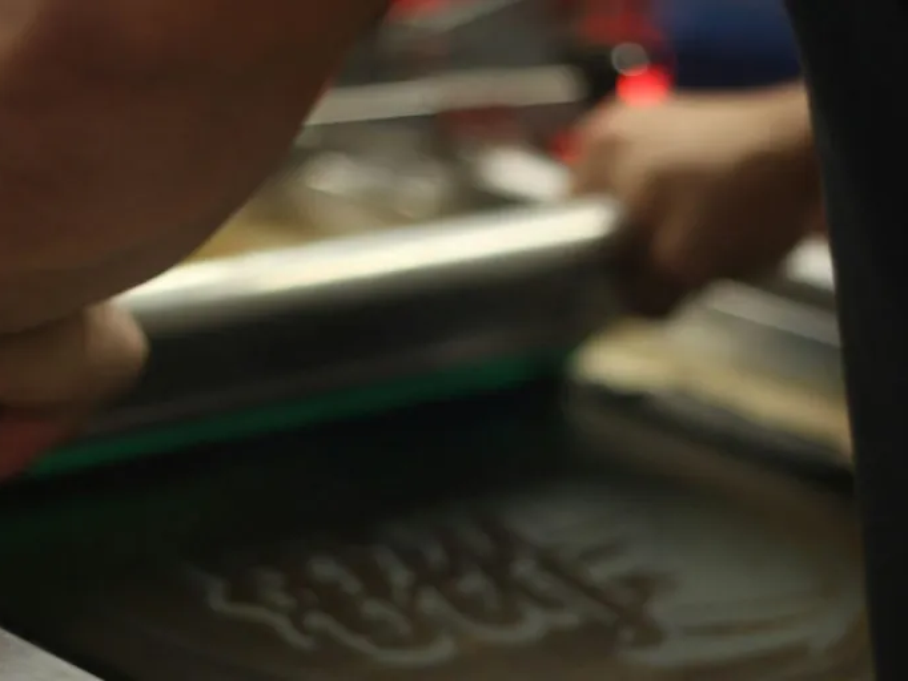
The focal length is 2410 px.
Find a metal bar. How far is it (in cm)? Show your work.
Pixel: (373, 265)
Opposite edges: (127, 305), (610, 224)
Apparent size = √((610 − 127)² + (305 − 224)²) = 490 px
True size ≈ 24.0 cm
Depth = focal length × true size ÷ apparent size = 2410 × 24.0 ÷ 490 = 118.0 cm
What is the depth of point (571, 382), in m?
1.321
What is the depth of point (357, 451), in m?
1.194
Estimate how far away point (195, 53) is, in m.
0.819
